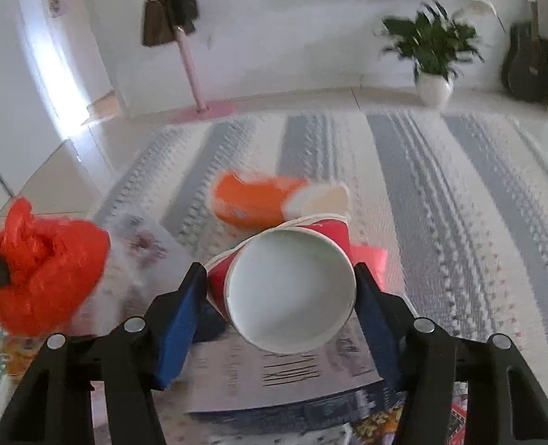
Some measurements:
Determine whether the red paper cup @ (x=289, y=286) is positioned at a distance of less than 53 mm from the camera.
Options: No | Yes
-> No
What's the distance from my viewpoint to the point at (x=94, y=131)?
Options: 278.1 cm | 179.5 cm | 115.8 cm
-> 179.5 cm
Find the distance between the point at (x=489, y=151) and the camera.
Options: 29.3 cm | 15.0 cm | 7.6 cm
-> 29.3 cm
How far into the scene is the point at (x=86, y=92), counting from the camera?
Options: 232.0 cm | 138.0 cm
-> 232.0 cm
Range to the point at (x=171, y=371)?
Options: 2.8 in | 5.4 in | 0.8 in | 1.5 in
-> 2.8 in
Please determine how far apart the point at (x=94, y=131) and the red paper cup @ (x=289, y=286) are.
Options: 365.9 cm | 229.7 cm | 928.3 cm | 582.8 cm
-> 229.7 cm
